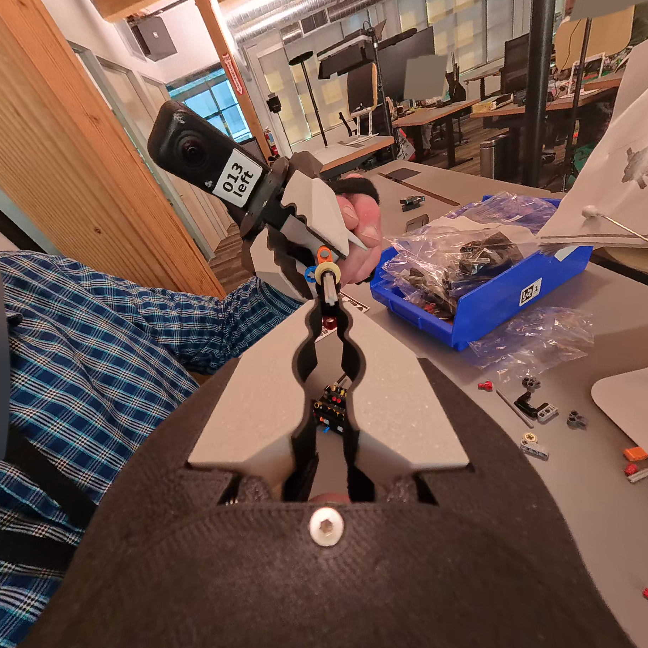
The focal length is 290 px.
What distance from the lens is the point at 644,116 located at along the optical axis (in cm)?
24.6

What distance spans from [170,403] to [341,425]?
20.1cm

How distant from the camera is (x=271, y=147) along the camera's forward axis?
4.48 m

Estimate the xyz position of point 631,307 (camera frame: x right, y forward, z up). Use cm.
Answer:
(40.6, 36.8, 2.1)

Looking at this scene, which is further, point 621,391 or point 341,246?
point 621,391

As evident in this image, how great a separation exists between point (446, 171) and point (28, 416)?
1.37m

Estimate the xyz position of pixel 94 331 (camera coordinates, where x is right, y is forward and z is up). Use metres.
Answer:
(-0.241, 0.306, -0.009)

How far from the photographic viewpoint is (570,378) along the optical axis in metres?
0.32

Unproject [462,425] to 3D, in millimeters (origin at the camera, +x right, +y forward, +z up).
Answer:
(35, 71, -26)

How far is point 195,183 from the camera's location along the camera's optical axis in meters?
0.23

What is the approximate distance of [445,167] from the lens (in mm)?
3927

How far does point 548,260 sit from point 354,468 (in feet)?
1.23

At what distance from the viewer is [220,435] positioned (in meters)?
0.07

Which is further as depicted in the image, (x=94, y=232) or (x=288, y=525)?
(x=94, y=232)

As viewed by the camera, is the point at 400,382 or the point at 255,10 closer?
the point at 400,382

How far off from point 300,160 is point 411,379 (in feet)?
0.61

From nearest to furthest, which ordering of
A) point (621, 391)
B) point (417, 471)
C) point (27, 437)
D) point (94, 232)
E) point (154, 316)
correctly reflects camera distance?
point (417, 471), point (27, 437), point (621, 391), point (154, 316), point (94, 232)

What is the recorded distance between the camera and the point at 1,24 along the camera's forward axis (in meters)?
0.41

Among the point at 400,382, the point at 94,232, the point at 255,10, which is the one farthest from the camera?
the point at 255,10

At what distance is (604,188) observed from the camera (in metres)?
0.26

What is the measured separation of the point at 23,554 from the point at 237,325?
0.28 meters

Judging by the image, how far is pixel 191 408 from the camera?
76mm

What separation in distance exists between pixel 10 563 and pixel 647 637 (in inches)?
16.03
